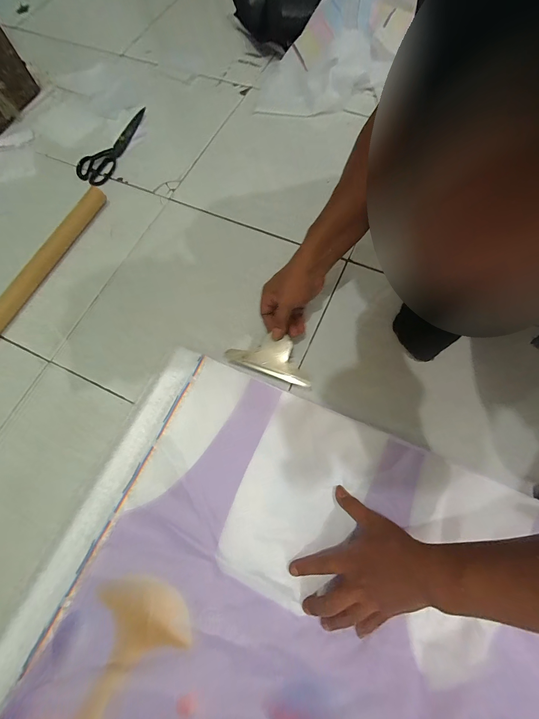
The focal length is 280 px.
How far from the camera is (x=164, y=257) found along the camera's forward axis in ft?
1.752

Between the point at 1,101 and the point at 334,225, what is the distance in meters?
0.821

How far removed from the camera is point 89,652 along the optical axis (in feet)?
1.112

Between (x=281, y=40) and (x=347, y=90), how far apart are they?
0.240 m

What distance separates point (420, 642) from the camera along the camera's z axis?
338 millimetres

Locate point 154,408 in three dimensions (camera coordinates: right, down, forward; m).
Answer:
(-0.179, 0.076, 0.435)

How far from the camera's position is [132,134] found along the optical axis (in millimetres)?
636

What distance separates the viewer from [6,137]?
0.628 m

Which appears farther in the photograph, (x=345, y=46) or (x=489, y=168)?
(x=345, y=46)

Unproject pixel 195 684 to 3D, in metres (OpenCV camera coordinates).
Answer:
(-0.087, 0.383, 0.330)

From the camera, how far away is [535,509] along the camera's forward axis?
0.373 m

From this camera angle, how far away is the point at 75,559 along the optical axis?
37.2cm

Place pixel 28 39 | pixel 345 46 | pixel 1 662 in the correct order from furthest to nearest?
1. pixel 28 39
2. pixel 345 46
3. pixel 1 662

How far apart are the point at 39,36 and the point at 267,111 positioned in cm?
71.6

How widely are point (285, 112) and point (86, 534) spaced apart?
0.913 meters

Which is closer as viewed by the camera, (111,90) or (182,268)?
(182,268)

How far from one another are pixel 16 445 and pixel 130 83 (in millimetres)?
856

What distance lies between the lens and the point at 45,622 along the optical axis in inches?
13.79

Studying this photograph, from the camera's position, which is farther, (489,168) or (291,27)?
(291,27)

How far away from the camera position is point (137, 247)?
54.6 centimetres

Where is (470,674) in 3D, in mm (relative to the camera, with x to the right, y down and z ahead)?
(230, 360, 320)

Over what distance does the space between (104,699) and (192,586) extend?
0.468 feet

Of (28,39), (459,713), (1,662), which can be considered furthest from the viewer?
(28,39)
